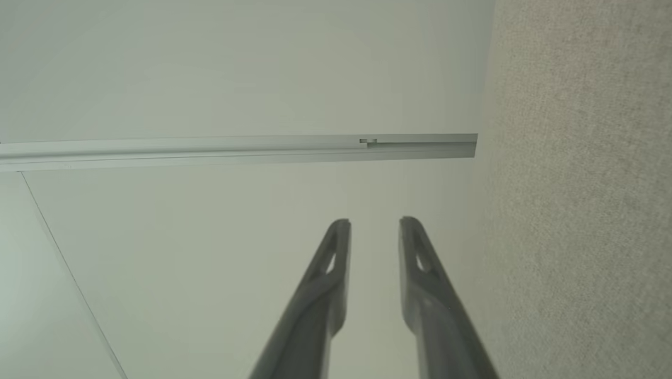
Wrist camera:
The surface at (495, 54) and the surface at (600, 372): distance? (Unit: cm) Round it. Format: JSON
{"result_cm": 30}
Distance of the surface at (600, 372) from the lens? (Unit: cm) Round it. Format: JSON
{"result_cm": 17}
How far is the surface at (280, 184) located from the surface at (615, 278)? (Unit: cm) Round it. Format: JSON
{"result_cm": 68}
